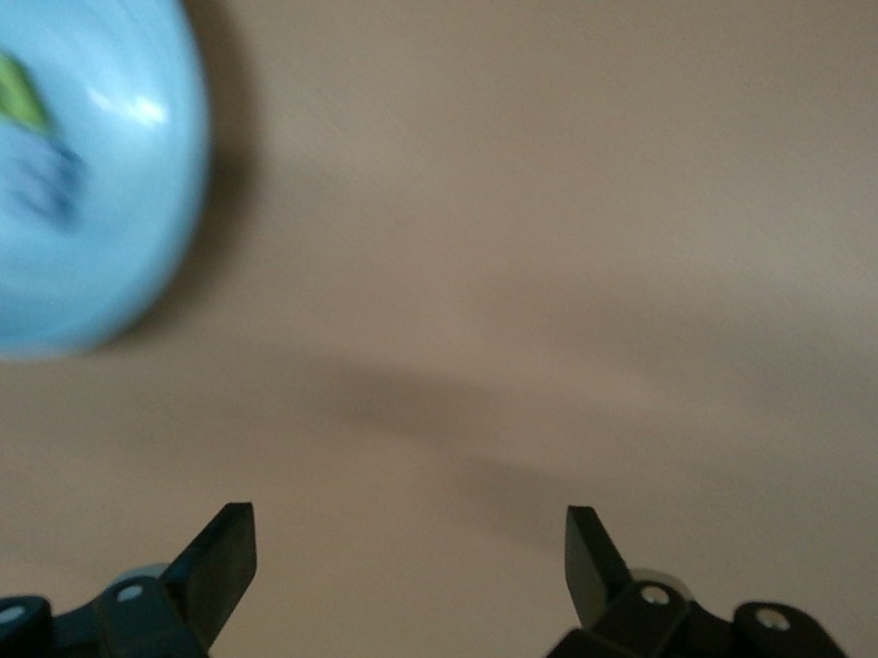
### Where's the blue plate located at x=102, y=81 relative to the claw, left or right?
left

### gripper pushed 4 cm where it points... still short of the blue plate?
yes

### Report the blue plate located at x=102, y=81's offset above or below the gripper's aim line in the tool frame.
up by 16.0 cm

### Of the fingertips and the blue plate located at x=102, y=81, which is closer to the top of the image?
the blue plate located at x=102, y=81

